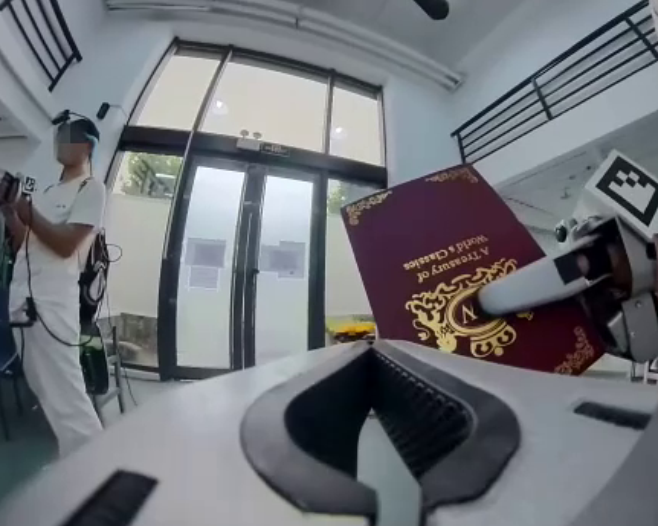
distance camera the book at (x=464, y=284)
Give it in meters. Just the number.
0.15
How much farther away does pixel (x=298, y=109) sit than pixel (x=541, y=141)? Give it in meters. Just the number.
1.10
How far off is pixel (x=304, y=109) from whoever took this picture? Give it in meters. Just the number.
2.90
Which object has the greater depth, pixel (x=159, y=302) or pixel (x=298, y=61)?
pixel (x=298, y=61)
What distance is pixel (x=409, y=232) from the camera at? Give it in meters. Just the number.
0.18
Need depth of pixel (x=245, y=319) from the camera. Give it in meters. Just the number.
2.47
